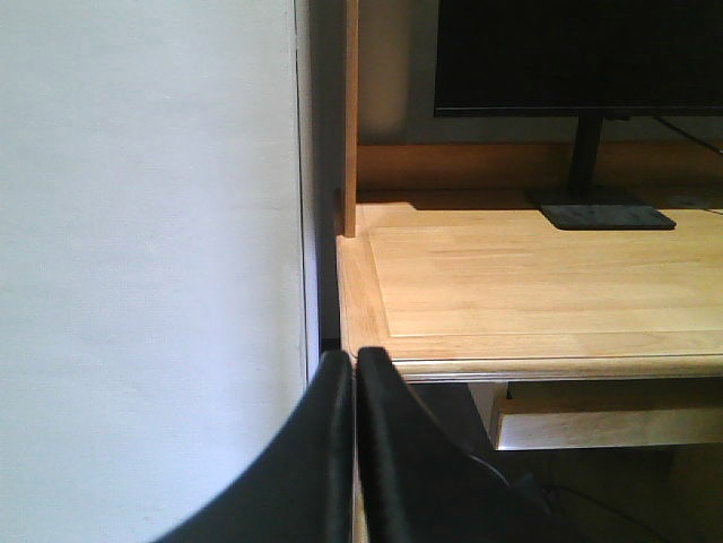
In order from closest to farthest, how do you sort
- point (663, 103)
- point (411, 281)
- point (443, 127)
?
1. point (411, 281)
2. point (663, 103)
3. point (443, 127)

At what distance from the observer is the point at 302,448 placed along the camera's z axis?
0.079m

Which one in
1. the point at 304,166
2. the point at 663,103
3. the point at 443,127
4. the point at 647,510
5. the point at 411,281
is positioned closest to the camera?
the point at 411,281

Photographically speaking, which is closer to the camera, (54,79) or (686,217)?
(54,79)

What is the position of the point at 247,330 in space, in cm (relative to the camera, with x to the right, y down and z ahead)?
(-15.0, 12.3, 82.6)

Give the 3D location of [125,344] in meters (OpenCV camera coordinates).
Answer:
(-0.329, 0.143, 0.828)

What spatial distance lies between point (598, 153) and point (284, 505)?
1.043 m

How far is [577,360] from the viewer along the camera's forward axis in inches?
20.30

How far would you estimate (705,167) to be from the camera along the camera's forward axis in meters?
1.007

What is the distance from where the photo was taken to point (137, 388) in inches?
33.81

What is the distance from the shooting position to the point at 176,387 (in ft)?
2.822

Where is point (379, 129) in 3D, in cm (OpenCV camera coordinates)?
(5.2, -20.9, 99.2)

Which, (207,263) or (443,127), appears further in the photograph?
(443,127)

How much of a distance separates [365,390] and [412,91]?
92.8 cm

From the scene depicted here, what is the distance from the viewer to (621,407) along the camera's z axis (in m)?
0.549

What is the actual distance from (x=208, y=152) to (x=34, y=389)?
447 millimetres

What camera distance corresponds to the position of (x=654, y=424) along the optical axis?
0.557m

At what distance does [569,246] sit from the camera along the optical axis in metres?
0.751

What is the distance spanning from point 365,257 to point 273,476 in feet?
2.132

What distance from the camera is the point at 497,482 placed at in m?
0.071

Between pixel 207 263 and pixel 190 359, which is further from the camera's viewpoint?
pixel 190 359

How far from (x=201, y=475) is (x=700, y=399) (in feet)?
2.124

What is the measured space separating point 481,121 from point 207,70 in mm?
512
